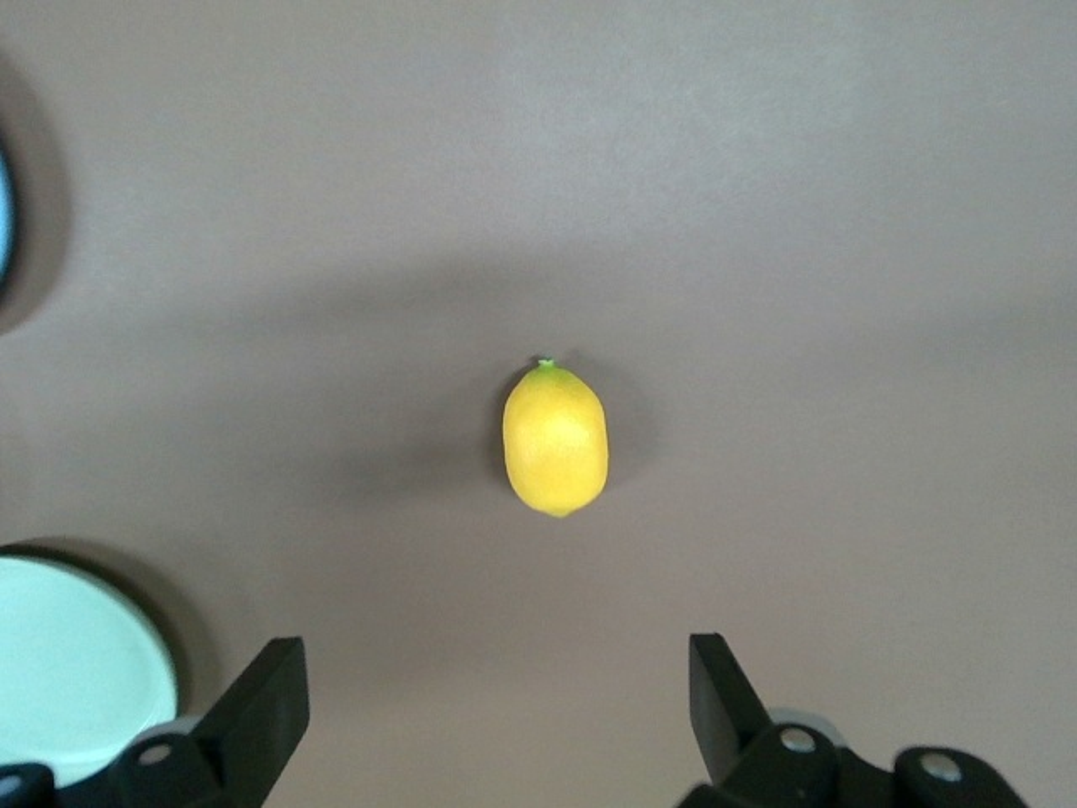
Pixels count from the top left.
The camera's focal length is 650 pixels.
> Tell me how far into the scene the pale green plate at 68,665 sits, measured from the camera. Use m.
0.454m.
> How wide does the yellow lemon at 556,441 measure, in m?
0.059m.
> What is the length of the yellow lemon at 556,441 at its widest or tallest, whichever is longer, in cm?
8.7cm.
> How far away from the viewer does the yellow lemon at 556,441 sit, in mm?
353mm.
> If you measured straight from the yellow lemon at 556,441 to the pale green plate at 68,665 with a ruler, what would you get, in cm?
39.1cm.
